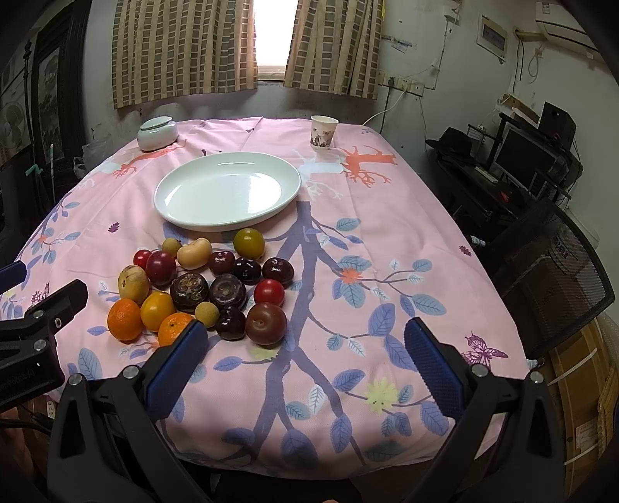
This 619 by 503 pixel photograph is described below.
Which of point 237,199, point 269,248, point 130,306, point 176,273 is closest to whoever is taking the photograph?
point 130,306

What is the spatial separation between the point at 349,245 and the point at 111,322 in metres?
0.311

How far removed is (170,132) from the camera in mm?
564

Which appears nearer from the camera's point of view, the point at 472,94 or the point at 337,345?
the point at 337,345

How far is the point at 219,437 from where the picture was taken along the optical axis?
135 millimetres

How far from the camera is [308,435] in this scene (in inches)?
5.77

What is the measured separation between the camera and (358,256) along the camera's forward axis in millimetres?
310

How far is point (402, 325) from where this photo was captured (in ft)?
0.772

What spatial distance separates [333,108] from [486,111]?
41.35 inches

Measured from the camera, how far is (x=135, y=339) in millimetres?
188

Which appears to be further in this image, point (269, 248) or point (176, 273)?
point (269, 248)

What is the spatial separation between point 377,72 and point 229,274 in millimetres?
1203

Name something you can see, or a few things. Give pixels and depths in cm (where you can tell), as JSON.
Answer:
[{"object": "white oval plate", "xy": [227, 190], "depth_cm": 39.7}, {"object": "mesh chair", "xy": [557, 279]}, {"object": "monitor", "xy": [526, 155]}]

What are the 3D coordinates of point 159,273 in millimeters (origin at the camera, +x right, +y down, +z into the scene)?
(-166, 23, 230)

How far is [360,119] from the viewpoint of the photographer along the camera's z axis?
1170 millimetres

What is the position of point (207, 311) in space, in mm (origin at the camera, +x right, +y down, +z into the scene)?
(-95, 56, 210)

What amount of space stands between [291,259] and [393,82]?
1.284 m

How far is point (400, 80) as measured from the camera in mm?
995
